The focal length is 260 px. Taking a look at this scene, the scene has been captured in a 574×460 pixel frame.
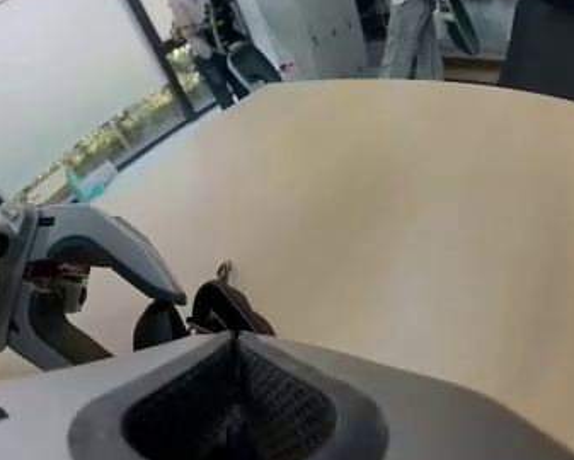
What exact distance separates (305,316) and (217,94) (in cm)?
186.1

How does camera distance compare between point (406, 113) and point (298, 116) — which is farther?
point (298, 116)

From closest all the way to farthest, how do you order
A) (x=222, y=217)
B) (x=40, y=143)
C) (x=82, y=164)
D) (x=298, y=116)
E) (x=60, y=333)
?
1. (x=60, y=333)
2. (x=222, y=217)
3. (x=298, y=116)
4. (x=40, y=143)
5. (x=82, y=164)

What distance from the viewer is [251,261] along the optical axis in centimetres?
26.6

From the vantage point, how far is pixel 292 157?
1.236ft

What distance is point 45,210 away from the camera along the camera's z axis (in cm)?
12.4

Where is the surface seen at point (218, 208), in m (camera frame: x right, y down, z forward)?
(-0.093, -0.029, 0.344)

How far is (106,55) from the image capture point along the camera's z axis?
138.9 cm

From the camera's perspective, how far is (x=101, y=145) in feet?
5.46

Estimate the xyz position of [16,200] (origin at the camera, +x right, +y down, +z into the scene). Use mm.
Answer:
(-2039, -188, 1311)

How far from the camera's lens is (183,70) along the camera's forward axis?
1.84 meters

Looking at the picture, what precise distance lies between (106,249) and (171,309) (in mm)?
54

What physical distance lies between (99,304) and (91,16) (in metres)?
2.19

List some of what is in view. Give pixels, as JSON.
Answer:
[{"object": "case", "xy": [213, 309]}]

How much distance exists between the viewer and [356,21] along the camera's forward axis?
80.63 inches

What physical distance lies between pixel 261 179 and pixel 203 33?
157.3 cm

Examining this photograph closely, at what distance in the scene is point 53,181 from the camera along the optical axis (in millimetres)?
994

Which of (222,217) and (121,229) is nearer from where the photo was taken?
(121,229)
